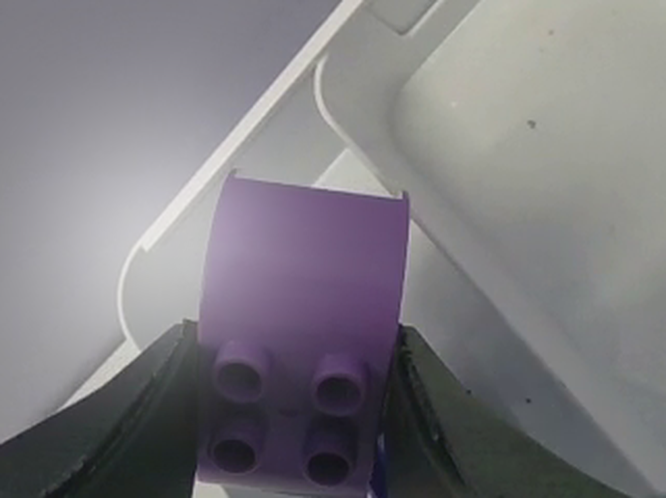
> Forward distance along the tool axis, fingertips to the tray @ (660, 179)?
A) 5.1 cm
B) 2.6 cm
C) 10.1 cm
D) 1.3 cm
A
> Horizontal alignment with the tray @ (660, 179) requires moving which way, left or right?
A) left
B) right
B
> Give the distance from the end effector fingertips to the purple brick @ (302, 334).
2.0 cm
